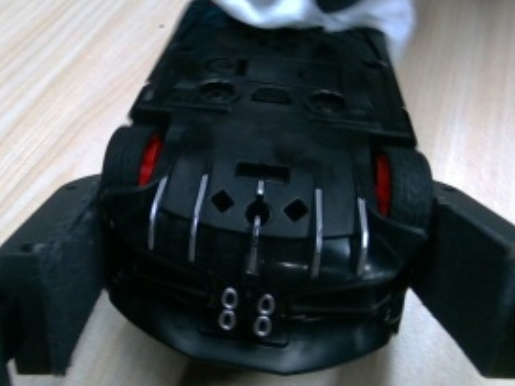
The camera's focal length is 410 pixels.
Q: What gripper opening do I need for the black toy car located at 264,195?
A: About 6.1 centimetres.
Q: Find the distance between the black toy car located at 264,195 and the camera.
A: About 7.1 centimetres.
